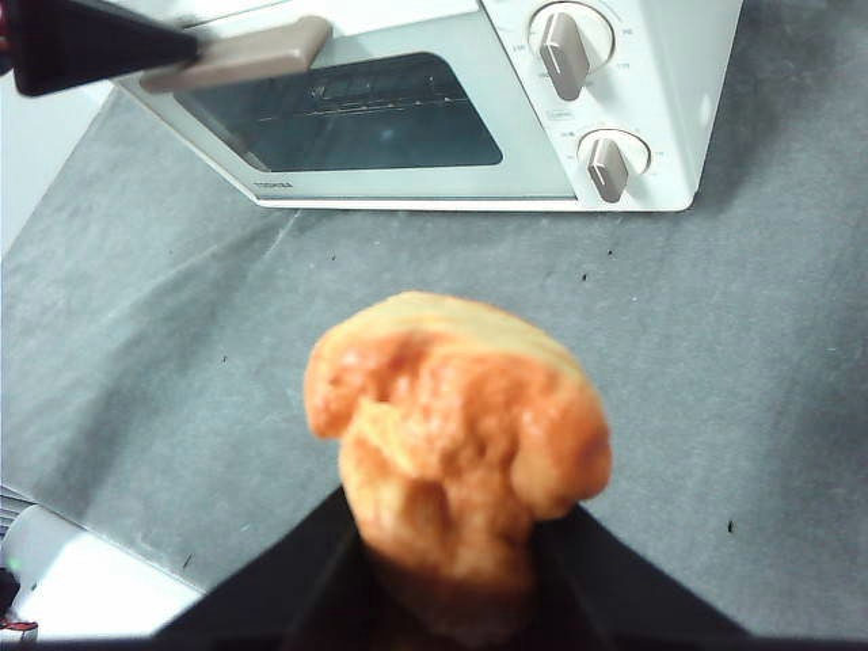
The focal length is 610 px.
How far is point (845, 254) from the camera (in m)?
0.317
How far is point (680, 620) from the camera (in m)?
0.068
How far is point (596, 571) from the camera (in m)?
0.077
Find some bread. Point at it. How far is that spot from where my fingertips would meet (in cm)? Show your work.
Where the fingertips would meet: at (449, 470), depth ≈ 12.3 cm
Bread: at (455, 440), depth ≈ 8.2 cm
Forward = object depth - fingertip depth = 8.2 - 12.3 = -4.1 cm
Right of the fingertips ≈ 0.0 cm
Down from the fingertips ≈ -1.4 cm
Distance = sqrt(forward^2 + right^2 + down^2) = sqrt((-4.1)^2 + 0.0^2 + (-1.4)^2) = 4.3 cm
